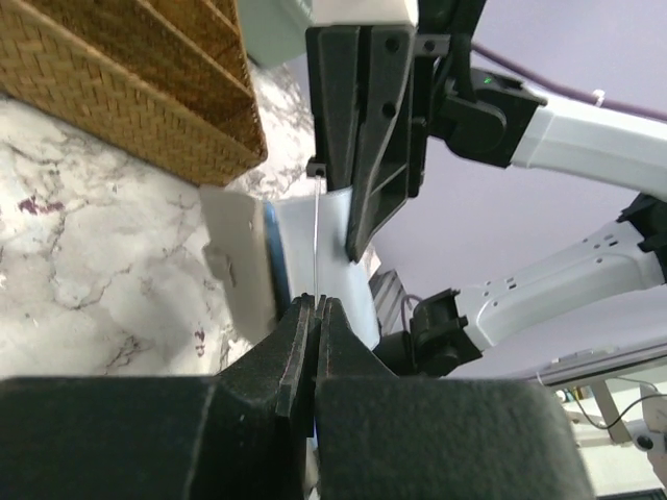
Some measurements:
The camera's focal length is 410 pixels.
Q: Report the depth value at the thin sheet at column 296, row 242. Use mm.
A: 181 millimeters, roughly.
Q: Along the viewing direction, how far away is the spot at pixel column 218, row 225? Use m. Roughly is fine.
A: Depth: 0.20 meters.
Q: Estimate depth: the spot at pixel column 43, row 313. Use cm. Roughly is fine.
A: I'd say 21 centimeters.
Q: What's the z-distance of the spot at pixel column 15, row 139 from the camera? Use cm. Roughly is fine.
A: It's 23 centimeters away.
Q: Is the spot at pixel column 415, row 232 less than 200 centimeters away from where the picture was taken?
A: Yes
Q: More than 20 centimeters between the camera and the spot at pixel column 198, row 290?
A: Yes
